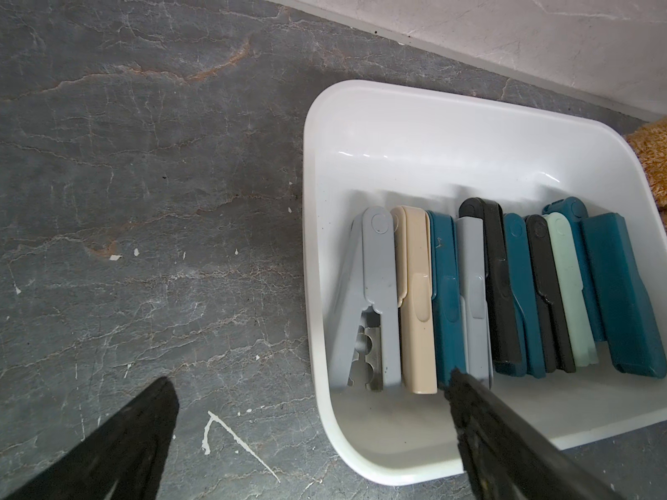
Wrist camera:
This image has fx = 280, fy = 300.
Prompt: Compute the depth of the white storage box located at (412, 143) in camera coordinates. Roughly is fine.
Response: roughly 276 millimeters

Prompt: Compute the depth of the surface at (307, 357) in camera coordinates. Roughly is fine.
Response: roughly 228 millimeters

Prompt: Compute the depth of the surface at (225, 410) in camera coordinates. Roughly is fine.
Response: roughly 202 millimeters

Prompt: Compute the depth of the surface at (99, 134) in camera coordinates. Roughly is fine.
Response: roughly 208 millimeters

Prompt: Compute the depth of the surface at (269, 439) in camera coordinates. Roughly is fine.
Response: roughly 208 millimeters

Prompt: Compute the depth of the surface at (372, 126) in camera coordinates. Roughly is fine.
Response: roughly 246 millimeters

